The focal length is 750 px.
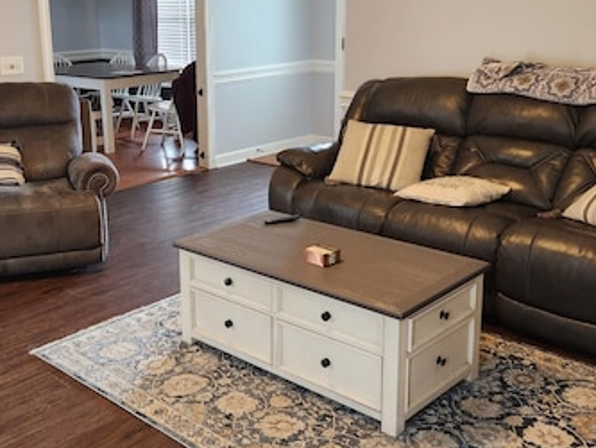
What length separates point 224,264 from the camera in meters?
2.93

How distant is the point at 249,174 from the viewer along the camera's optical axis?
6.37 m

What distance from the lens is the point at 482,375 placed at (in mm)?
3068

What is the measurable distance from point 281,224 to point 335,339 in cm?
78

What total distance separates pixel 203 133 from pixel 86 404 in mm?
4026

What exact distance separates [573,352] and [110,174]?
247 centimetres

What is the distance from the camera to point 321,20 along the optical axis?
7.06m

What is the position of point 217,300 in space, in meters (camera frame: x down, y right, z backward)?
(0.31, -0.33, -3.04)

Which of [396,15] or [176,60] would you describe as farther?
[176,60]

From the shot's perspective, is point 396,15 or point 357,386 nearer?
point 357,386

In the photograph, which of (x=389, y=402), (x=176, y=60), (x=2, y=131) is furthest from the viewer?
(x=176, y=60)

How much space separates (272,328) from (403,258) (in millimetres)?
566

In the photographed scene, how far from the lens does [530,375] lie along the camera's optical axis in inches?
121

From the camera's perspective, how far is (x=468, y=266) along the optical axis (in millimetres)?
2883

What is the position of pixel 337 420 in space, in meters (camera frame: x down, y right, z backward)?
(0.68, 0.13, -2.70)

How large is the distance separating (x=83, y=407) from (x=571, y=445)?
1683 mm

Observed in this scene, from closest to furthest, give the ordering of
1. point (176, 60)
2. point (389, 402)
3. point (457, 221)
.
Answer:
point (389, 402), point (457, 221), point (176, 60)

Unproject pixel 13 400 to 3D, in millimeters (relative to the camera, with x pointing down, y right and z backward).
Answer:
(669, -1077, -2765)

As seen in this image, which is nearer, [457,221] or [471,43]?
[457,221]

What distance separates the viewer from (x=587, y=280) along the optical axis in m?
3.11

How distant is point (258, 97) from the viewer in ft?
22.3

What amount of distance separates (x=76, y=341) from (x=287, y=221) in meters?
1.08

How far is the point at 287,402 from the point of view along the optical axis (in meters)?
2.80
